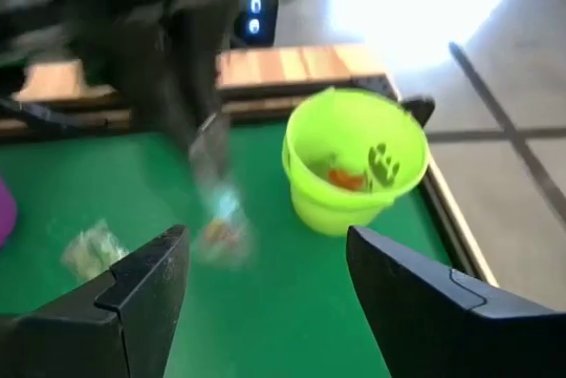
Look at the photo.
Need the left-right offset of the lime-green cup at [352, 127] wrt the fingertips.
right 12.3 cm

